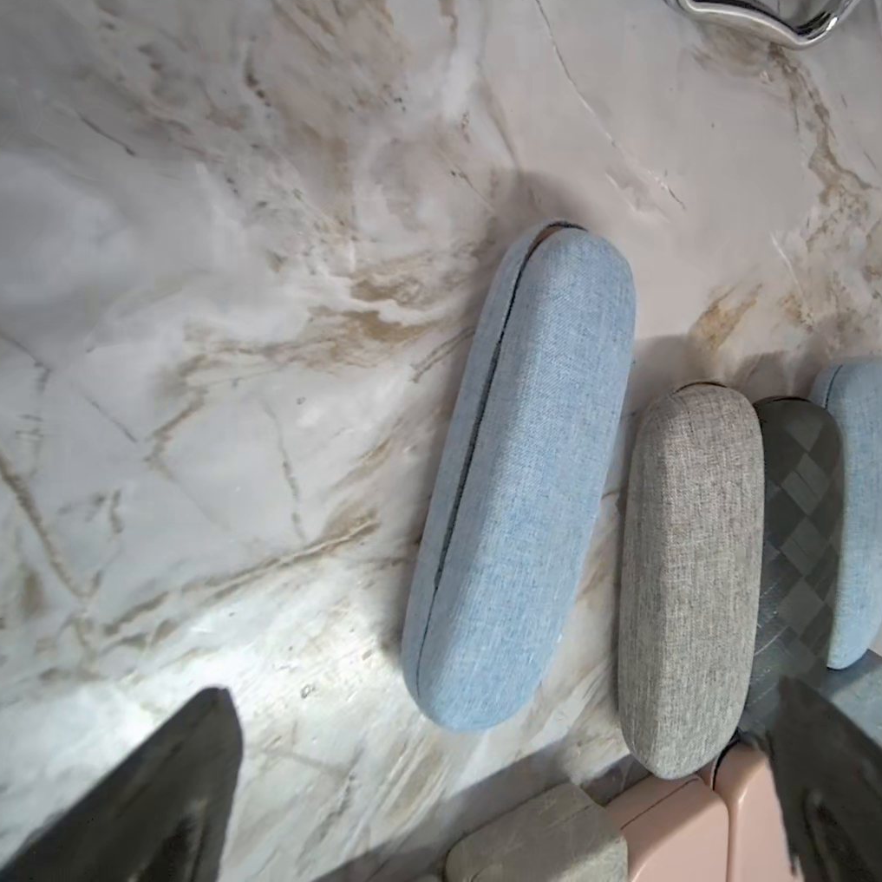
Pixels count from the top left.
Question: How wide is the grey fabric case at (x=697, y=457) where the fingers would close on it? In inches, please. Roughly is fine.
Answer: around 2 inches

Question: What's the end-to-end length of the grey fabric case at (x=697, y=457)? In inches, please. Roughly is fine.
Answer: around 6 inches

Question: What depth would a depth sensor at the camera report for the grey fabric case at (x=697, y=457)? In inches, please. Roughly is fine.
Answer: around 9 inches

